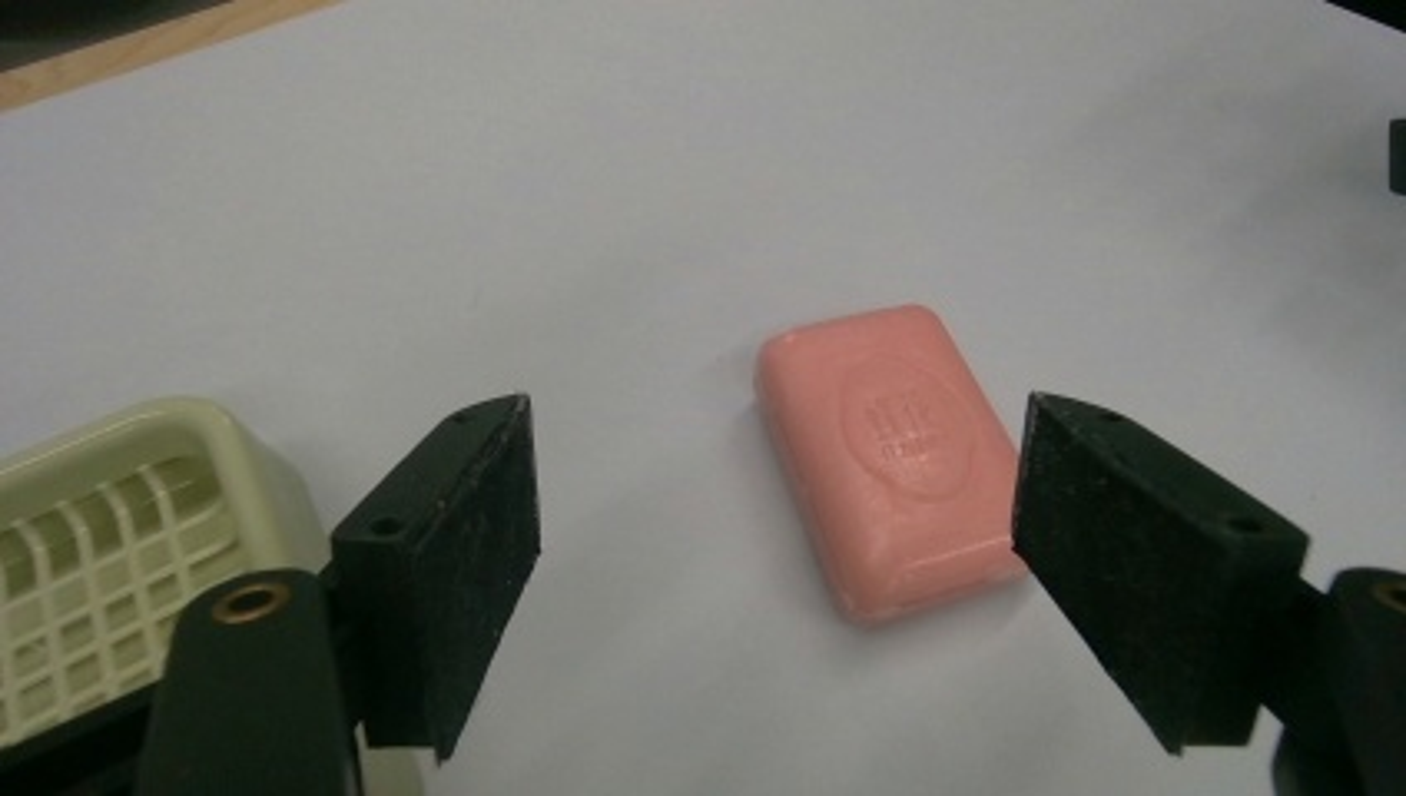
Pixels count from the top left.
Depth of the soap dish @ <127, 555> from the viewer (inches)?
6.6 in
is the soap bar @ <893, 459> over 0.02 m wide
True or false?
true
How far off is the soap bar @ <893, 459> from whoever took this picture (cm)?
17.1 cm
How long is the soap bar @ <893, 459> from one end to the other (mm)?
76 mm
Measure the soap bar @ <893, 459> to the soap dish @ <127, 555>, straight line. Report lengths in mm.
181 mm
